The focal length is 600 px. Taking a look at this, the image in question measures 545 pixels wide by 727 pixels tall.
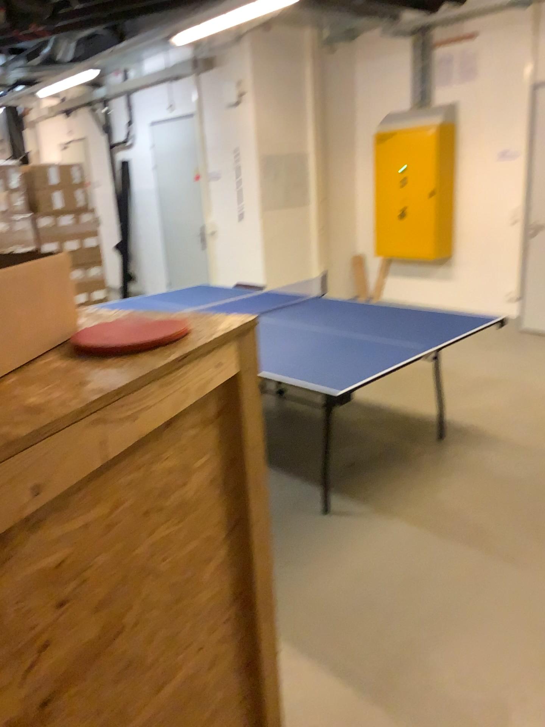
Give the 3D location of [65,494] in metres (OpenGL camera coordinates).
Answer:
(-0.21, -0.14, -0.61)

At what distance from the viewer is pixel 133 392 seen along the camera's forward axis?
675 millimetres

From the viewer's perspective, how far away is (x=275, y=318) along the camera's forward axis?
137 inches

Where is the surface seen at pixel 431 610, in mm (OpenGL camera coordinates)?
(598, -952, -2258)

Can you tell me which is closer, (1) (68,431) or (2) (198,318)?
(1) (68,431)

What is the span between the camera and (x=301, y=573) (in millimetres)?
2504

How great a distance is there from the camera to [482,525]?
275 cm

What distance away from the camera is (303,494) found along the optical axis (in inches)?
123

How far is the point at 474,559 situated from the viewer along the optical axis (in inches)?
99.5

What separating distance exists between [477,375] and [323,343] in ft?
6.55

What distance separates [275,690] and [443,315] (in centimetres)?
273

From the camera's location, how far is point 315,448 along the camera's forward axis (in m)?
3.64

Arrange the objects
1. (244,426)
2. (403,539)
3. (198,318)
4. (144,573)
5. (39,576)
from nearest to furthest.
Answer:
(39,576), (144,573), (198,318), (244,426), (403,539)

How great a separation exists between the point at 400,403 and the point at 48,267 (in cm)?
365

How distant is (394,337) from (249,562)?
2.26 m

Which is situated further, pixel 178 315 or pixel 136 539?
pixel 178 315

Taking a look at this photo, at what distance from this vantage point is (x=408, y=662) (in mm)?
2033

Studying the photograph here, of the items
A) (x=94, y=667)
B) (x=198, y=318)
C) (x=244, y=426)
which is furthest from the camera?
(x=244, y=426)

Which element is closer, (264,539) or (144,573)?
(144,573)

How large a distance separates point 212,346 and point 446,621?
1847 mm

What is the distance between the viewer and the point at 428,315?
3543 mm

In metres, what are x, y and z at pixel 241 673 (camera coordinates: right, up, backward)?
(-0.05, -0.53, -1.01)

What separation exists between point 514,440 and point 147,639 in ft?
10.3
